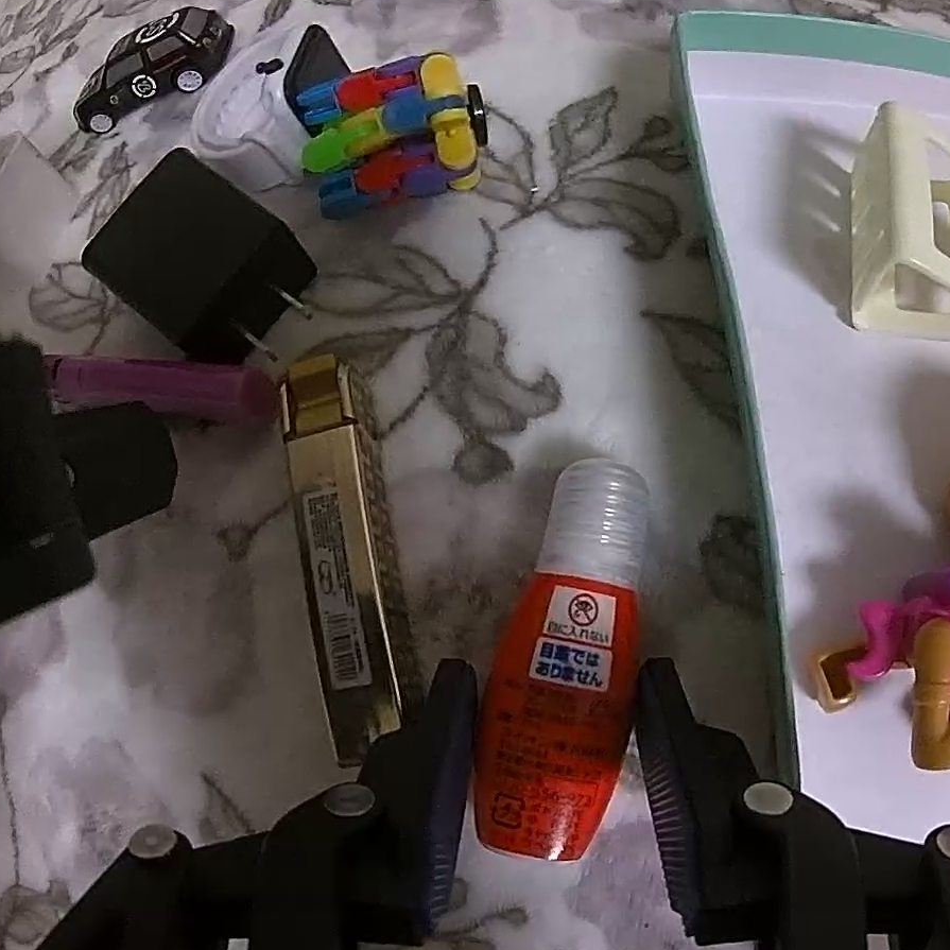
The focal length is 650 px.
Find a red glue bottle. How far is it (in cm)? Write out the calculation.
Position in the image: (557, 695)
Edges: (494, 650), (638, 667)
Size in pixels = sqrt((638 - 494)**2 + (667 - 650)**2) = 145 px
Actual size ~ 2.6 cm
Depth = focal length * actual size / size in pixels = 650 * 2.6 / 145 = 11.7 cm
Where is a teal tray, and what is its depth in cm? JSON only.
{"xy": [749, 375], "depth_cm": 10.6}
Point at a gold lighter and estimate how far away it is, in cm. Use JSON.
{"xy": [340, 568], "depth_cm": 11.6}
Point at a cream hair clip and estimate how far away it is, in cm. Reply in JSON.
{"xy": [923, 239], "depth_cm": 10.7}
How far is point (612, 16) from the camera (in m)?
0.165
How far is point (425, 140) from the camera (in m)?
0.134
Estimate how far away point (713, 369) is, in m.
0.139
